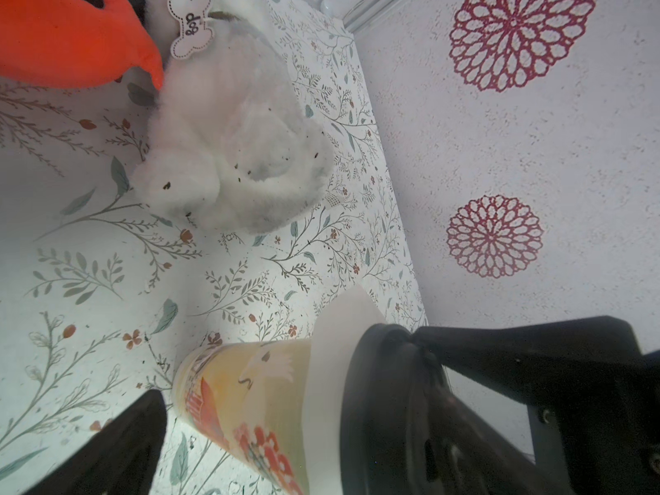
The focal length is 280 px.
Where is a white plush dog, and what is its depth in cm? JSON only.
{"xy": [236, 167], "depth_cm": 17.1}
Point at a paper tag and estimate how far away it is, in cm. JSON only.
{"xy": [201, 33], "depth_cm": 19.6}
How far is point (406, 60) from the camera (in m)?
0.616
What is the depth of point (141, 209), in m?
0.222
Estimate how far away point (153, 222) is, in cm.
22.7
